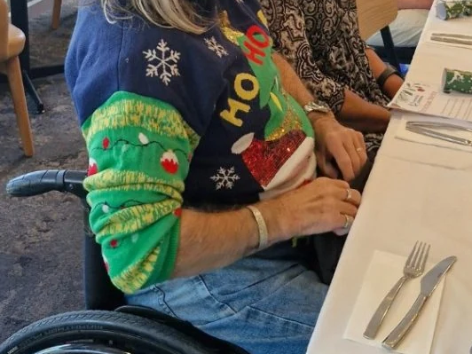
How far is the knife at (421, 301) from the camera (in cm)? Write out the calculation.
Edge pixels: (447, 257), (386, 349)
Physical span across the line of sight ≈ 13.2 cm
Span in the image = √((447 − 386)² + (349 − 257)²) = 110 px
Focal length ≈ 830 px
Distance = focal length × physical span ÷ span in the image = 830 × 13.2 ÷ 110 = 99.6 cm
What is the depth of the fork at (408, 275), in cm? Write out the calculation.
Edge pixels: (427, 244), (370, 339)
Physical span across the line of sight ≈ 14.1 cm
Span in the image = √((427 − 370)² + (339 − 244)²) = 111 px
Distance = focal length × physical span ÷ span in the image = 830 × 14.1 ÷ 111 = 105.4 cm
